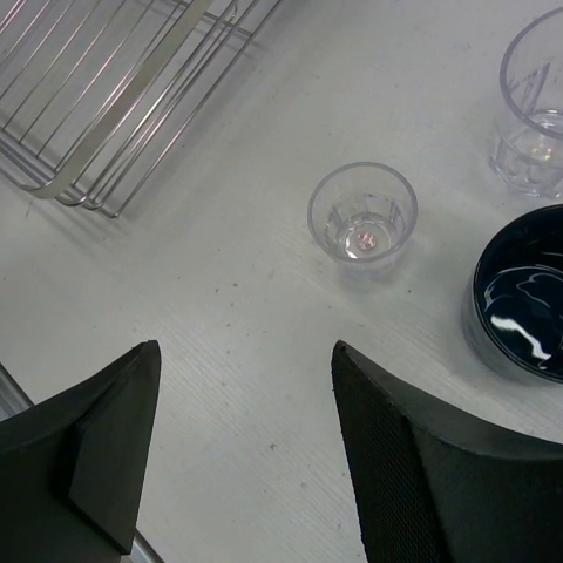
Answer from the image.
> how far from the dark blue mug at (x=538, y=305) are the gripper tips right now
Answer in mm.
230 mm
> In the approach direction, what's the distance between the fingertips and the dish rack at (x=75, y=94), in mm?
361 mm
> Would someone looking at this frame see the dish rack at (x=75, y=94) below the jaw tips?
no
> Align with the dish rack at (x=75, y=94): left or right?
left
